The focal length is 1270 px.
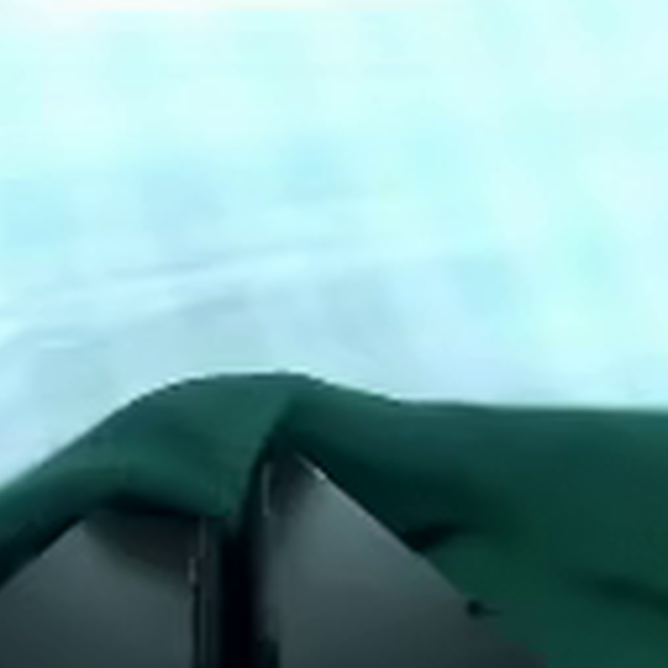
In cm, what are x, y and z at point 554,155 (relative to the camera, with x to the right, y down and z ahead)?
(12.6, -10.2, 72.5)

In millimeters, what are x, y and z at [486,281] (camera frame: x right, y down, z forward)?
(81, -28, 678)

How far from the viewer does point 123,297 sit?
58.7 centimetres

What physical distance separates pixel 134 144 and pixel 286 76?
0.10 meters

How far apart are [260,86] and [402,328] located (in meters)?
0.15

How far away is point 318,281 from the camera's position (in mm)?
635

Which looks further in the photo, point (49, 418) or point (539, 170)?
point (539, 170)

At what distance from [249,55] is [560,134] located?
189 mm

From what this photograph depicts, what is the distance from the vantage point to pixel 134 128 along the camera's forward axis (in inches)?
24.59

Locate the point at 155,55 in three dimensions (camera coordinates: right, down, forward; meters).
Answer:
(-0.092, -0.144, 0.645)

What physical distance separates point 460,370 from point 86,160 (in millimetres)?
215

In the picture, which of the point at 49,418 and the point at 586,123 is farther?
the point at 586,123

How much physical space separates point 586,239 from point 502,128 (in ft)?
0.26

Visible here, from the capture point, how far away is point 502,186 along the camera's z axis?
70.2cm

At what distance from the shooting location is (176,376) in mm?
584

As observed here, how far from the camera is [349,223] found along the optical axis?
0.65 m

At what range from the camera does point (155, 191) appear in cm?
61.5

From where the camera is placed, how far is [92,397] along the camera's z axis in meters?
0.56

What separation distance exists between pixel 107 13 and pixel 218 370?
19.9 cm

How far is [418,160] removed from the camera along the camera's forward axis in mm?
687
